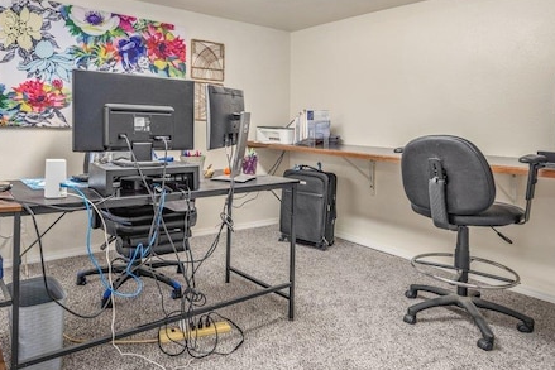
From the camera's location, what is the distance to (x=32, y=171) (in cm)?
327

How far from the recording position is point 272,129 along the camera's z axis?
14.6 feet

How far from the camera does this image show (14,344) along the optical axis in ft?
5.13

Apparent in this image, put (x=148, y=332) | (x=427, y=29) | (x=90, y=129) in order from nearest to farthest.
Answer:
1. (x=90, y=129)
2. (x=148, y=332)
3. (x=427, y=29)

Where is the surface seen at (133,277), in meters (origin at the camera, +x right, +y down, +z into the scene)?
(-0.94, 0.60, 2.81)

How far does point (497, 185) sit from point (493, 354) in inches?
55.1

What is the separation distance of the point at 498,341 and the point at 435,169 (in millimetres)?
963

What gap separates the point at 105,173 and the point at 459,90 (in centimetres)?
281

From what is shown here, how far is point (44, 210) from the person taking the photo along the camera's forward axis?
160 cm

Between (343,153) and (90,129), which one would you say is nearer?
(90,129)

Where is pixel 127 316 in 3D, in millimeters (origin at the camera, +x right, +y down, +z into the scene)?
(-866, 755, 2484)

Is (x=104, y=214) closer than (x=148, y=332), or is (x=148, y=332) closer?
(x=104, y=214)

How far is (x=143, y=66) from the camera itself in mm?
3719

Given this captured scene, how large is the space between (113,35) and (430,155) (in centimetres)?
262

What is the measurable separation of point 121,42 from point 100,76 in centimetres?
190

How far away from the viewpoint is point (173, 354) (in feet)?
6.95

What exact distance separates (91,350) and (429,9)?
11.3ft

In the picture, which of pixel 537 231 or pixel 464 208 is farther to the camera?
pixel 537 231

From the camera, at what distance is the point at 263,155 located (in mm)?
4864

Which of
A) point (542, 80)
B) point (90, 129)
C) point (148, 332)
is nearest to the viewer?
point (90, 129)

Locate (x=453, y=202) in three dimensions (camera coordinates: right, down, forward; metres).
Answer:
(0.95, 0.10, 2.53)

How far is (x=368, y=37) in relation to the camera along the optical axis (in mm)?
4148

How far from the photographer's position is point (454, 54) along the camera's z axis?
11.7ft
